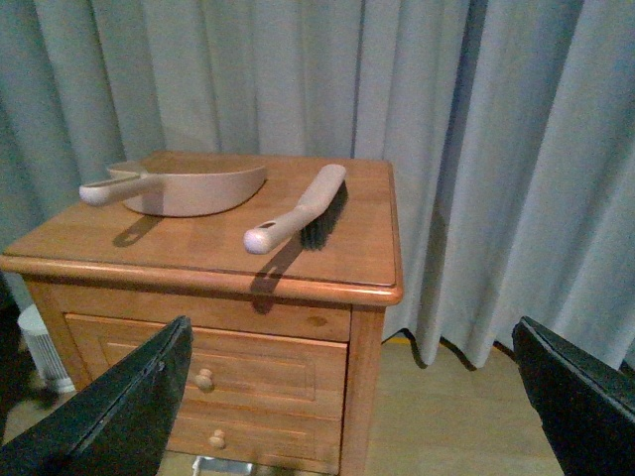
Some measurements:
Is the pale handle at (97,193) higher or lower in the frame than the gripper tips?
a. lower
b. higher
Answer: b. higher
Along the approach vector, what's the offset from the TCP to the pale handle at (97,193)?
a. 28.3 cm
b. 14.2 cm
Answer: a. 28.3 cm
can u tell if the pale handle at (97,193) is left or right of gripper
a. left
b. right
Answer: a. left
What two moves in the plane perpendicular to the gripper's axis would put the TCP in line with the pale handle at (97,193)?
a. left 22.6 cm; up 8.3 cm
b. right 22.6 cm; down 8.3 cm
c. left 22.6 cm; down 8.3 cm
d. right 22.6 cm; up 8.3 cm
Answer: c. left 22.6 cm; down 8.3 cm
